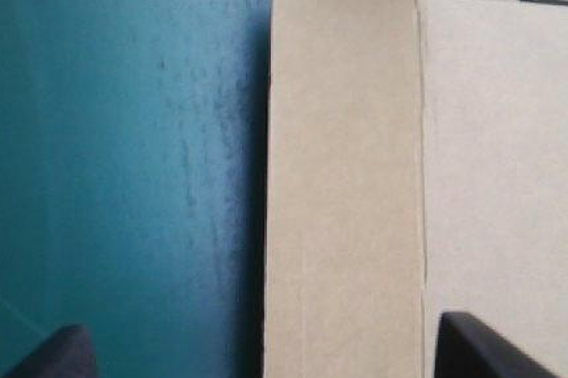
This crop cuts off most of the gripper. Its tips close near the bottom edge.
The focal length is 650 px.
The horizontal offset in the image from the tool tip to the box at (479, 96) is 122 mm right.
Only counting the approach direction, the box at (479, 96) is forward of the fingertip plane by 254 mm.
